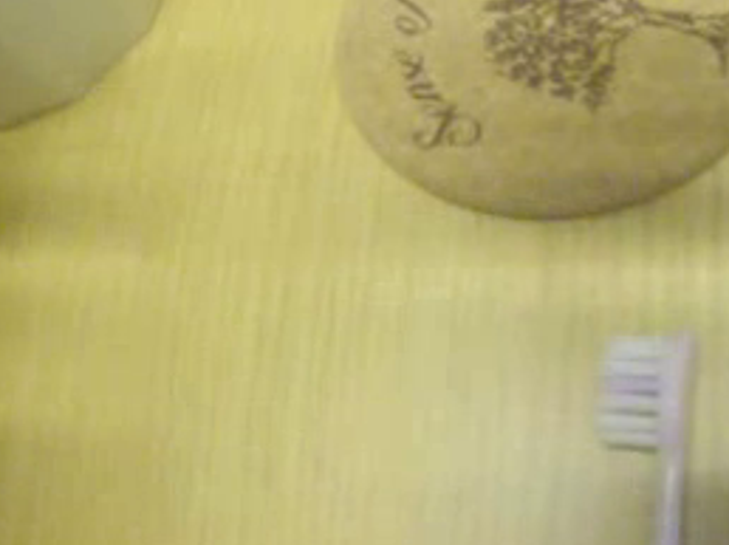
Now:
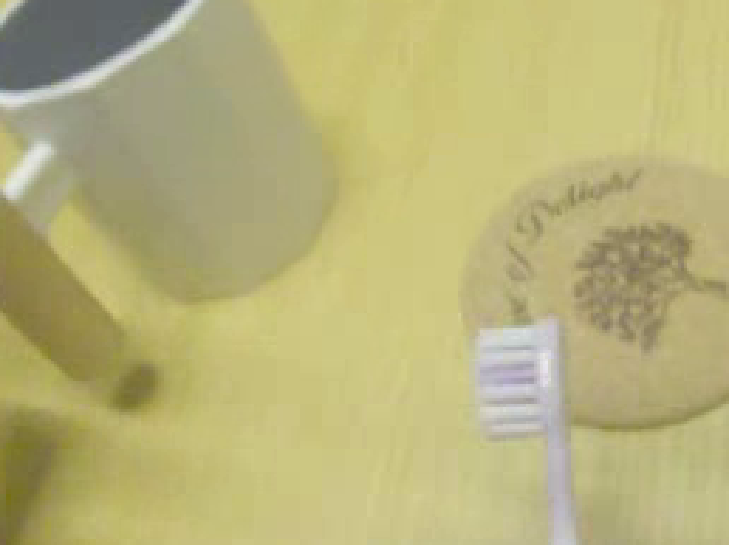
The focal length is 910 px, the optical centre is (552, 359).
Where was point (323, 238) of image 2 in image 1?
[163, 22]
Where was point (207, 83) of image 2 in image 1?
out of view
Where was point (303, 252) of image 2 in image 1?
[139, 42]
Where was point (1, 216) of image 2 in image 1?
out of view
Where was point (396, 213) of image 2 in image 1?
out of view
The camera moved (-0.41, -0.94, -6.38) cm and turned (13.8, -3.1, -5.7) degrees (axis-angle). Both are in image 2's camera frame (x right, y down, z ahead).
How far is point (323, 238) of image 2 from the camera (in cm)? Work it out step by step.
Match in image 1: (163, 22)
Lens distortion: too large to triangulate
Depth by eye: about 28.5 cm
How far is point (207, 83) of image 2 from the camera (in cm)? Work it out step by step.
Match in image 1: out of view, so can't triangulate
Depth by eye: about 20.7 cm
